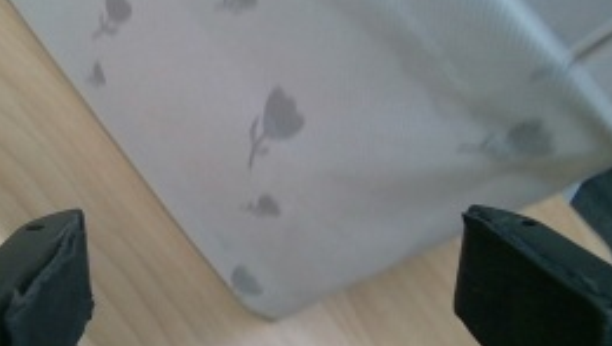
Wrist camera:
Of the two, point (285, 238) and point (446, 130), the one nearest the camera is point (446, 130).
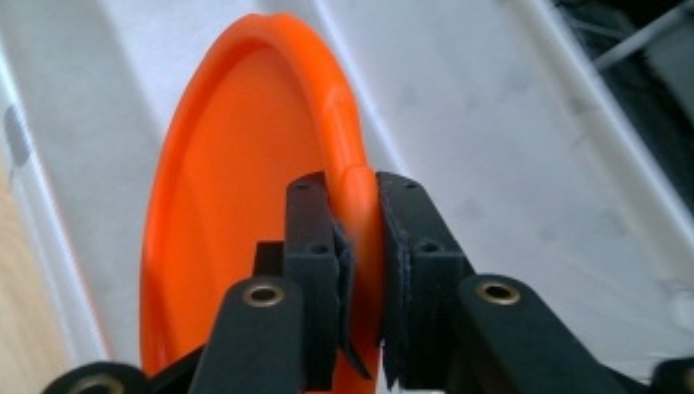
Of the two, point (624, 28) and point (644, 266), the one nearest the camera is point (644, 266).
